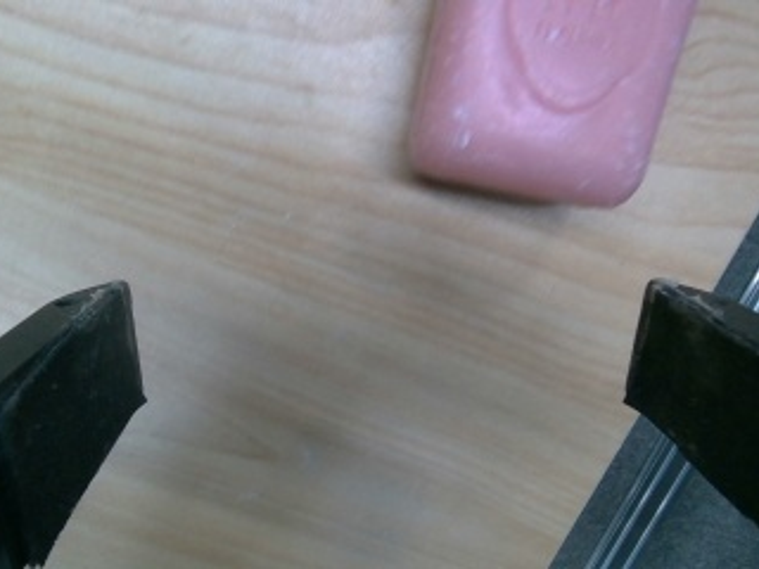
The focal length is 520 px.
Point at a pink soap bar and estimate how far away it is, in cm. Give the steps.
Location: (549, 69)
Endpoints: (425, 66), (661, 108)
Size in the image = √((661 − 425)² + (108 − 66)²) = 240 px
Real size ≈ 5.1 cm
Distance from the camera = focal length × real size / size in the image = 520 × 5.1 / 240 = 11.1 cm
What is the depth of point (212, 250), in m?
0.138
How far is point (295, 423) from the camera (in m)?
0.150
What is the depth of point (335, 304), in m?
0.143
